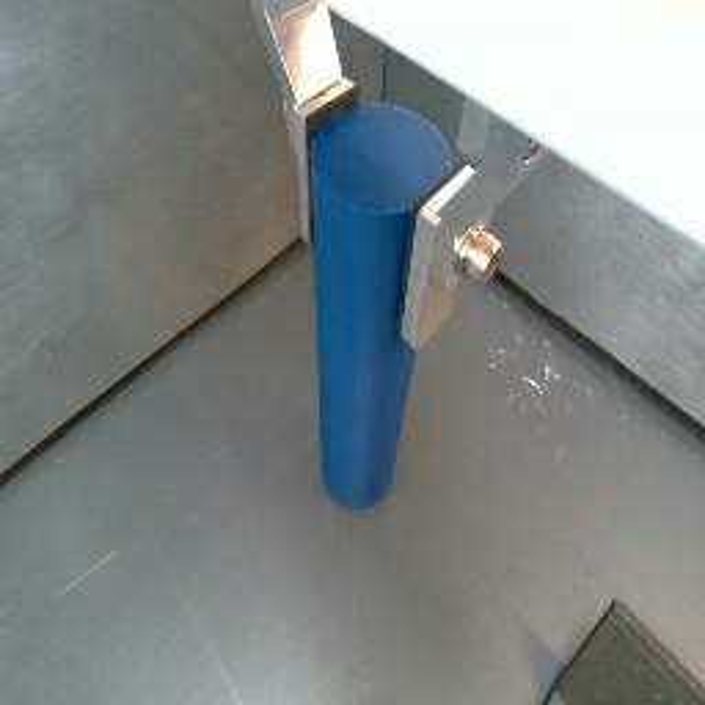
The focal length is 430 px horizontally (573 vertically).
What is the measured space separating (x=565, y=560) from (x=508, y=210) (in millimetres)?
176

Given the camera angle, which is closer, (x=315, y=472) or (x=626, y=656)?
(x=626, y=656)

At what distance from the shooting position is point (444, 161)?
12.9cm

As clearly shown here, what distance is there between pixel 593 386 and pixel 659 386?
3.4cm

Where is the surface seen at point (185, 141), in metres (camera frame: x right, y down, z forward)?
(-0.103, -0.104, 0.279)

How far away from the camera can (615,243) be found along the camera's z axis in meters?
0.266

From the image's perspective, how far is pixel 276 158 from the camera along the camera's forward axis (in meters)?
0.311

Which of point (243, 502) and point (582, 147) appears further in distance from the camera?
point (243, 502)

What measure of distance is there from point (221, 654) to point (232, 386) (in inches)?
4.52

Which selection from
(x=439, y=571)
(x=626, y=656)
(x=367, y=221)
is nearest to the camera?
(x=367, y=221)

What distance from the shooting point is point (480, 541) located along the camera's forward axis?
223 mm

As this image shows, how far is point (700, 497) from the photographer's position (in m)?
0.233

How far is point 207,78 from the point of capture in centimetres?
28.5

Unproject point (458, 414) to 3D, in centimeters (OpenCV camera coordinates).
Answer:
(6.9, 2.6, 25.9)

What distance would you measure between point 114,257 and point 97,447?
0.086 meters

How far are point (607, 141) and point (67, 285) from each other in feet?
0.890

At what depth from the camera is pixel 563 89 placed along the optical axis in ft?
0.216

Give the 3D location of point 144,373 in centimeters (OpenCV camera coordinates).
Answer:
(-12.8, 0.8, 27.5)

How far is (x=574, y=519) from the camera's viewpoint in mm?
227

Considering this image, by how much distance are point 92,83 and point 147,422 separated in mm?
153

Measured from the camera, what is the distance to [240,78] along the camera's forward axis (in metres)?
0.296

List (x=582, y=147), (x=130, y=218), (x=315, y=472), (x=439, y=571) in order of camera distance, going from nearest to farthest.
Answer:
(x=582, y=147) < (x=439, y=571) < (x=315, y=472) < (x=130, y=218)

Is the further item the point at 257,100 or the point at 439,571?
the point at 257,100
